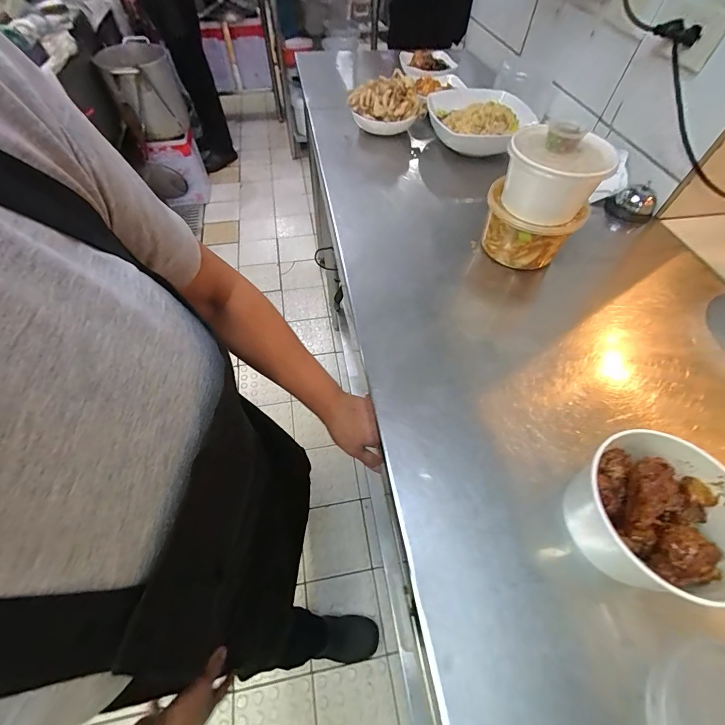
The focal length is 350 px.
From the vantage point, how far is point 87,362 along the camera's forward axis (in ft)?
0.512

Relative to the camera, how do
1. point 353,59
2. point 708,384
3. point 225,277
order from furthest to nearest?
point 353,59 > point 708,384 > point 225,277

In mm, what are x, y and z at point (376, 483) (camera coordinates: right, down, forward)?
(46, 401, 1143)

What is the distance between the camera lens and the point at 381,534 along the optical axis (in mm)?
1072

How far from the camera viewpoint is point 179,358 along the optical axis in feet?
0.638

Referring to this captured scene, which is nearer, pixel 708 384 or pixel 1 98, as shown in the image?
pixel 1 98

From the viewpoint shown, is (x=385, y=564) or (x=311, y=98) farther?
(x=385, y=564)

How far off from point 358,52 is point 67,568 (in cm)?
220.4

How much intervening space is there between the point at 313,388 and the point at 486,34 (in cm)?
138.4

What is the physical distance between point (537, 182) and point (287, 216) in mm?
1831

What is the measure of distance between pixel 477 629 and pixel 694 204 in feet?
2.775

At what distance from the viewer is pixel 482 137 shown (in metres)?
0.684

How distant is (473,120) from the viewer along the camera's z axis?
29.13 inches

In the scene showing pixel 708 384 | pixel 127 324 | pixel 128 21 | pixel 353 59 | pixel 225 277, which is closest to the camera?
pixel 127 324

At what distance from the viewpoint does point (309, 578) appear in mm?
1029

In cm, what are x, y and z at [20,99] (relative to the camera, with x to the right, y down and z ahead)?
(-15.6, -12.0, 15.8)

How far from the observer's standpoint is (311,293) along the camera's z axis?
5.572ft

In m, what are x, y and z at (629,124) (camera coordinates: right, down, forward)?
(0.644, -0.574, 0.832)

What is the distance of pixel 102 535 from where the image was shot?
151mm

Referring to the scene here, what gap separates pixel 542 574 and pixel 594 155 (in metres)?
0.513

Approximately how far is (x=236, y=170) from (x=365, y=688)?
271.8cm

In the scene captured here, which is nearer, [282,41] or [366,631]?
[366,631]

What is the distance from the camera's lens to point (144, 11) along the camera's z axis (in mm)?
1836
